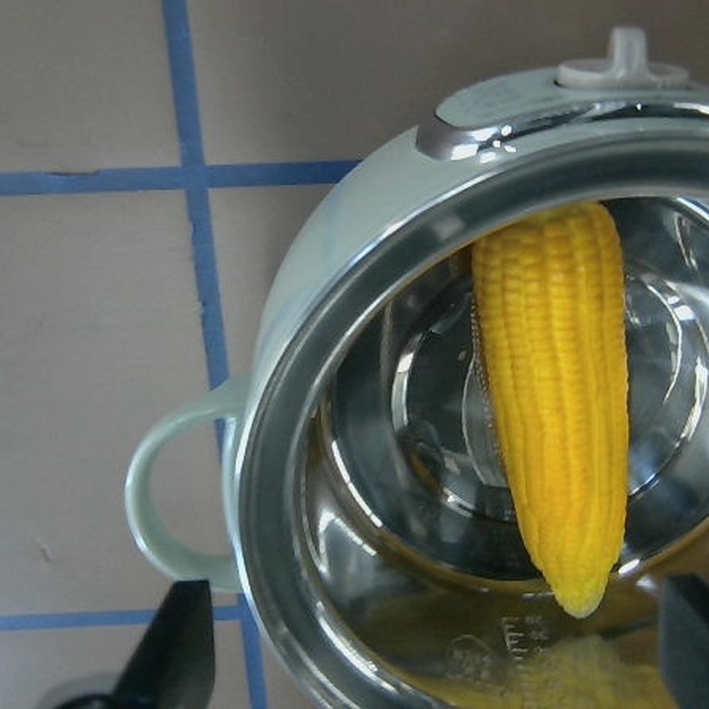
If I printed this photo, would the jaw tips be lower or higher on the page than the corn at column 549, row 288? lower
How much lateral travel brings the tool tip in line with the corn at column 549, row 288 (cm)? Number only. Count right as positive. 5
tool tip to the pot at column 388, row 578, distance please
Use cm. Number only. 14
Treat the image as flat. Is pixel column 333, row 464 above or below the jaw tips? above
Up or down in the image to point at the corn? up
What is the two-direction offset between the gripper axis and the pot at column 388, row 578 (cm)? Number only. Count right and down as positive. -1, 5
